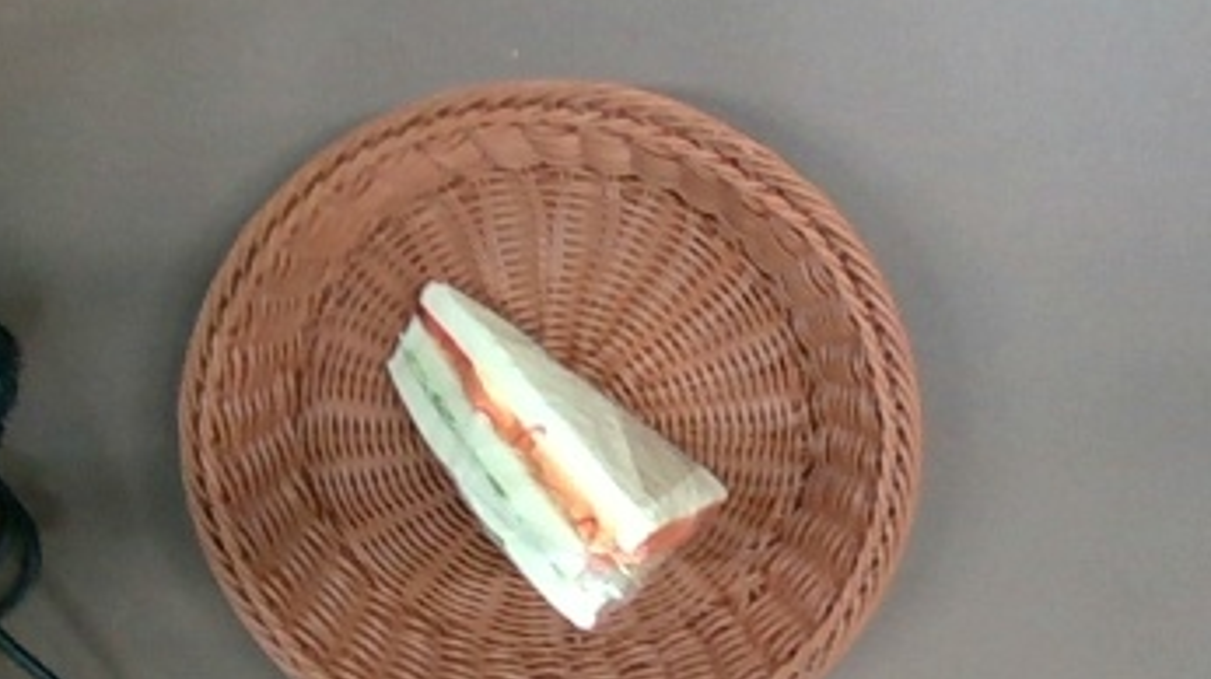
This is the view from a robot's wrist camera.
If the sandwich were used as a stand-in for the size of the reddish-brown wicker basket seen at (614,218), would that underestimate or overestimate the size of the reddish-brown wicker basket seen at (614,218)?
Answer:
Underestimate.
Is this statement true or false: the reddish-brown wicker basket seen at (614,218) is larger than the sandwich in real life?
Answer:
True.
